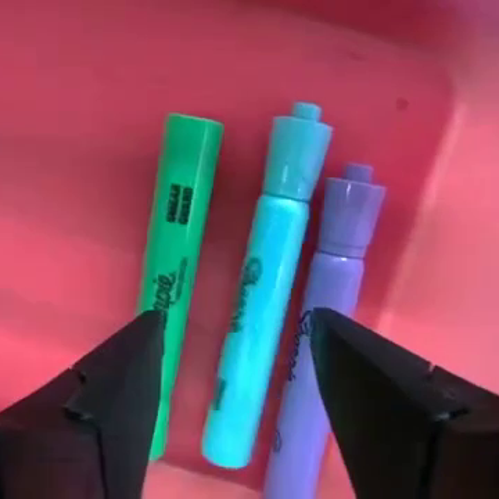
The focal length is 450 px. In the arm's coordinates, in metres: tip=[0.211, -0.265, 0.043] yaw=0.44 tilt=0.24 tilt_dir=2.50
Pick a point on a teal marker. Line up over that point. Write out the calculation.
Teal marker: pixel (254, 340)
Spot straight below the gripper: (245, 293)
Offset right in the picture: about 0.003 m
Offset up in the picture: about -0.015 m
Picture right, in the arm's axes = (cos(yaw), sin(yaw)) = (cos(0.44), sin(0.44)) = (0.905, 0.426)
Picture up, in the arm's axes = (-sin(yaw), cos(yaw)) = (-0.426, 0.905)
Move = offset right * picture right + offset up * picture up = 0.003 * (0.905, 0.426) + (-0.015) * (-0.426, 0.905) = (0.009, -0.012) m
Target = tip + move = (0.211, -0.265) + (0.009, -0.012) = (0.220, -0.277) m
Length of the move = sqrt(0.009^2 + (-0.012)^2) = 0.015 m
Lined up to begin with (within 0.02 m)? 0.015 < 0.02, so yes
